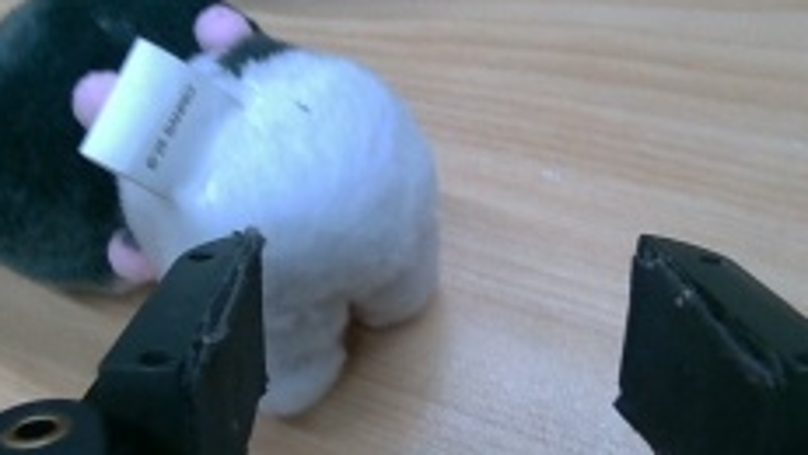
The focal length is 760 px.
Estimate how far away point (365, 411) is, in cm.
13.9
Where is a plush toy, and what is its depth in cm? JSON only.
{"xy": [309, 169], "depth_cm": 11.0}
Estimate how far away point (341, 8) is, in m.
0.213
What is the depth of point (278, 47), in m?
0.125
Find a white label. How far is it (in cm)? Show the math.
Pixel: (152, 134)
Edge pixels: (130, 176), (187, 68)
Span in the image = √((187 - 130)² + (176 - 68)²) = 122 px
Physical span ≈ 1.7 cm
Distance = focal length · physical span / span in the image = 760 · 1.7 / 122 = 10.6 cm
